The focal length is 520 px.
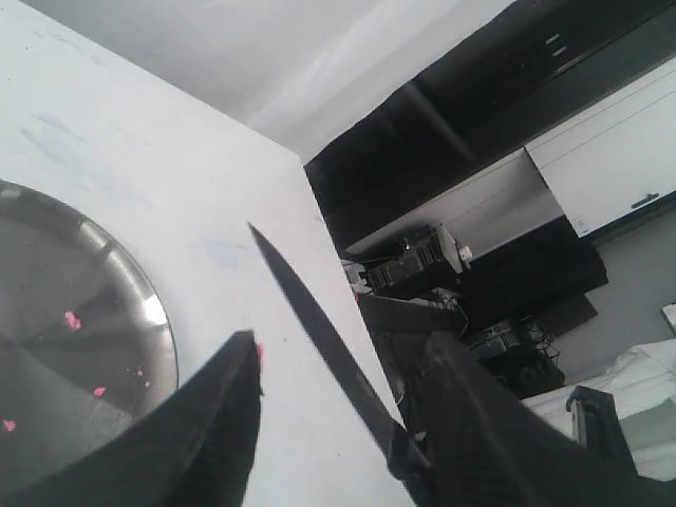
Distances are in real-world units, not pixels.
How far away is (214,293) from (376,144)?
2038 mm

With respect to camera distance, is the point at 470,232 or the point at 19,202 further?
the point at 470,232

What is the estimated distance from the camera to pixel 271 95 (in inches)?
34.70

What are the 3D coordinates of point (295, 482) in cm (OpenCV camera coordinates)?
(-4.3, 25.4, 52.8)

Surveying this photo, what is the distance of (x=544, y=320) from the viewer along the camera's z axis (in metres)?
3.487

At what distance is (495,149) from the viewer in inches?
92.30

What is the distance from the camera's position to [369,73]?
90.0 cm

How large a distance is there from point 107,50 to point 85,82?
9.7 cm

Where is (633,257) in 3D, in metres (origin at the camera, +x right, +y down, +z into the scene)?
(1.887, 0.177, 3.354)

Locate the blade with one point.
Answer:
(306, 307)

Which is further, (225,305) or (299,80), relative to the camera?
(299,80)

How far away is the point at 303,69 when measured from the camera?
85.3cm

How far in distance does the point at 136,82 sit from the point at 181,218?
0.218 meters

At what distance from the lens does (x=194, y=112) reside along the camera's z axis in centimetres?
77.3

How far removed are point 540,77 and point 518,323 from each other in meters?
1.828

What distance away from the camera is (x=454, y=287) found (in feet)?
11.898

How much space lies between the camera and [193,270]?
0.572 m

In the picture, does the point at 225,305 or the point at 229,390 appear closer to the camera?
the point at 229,390
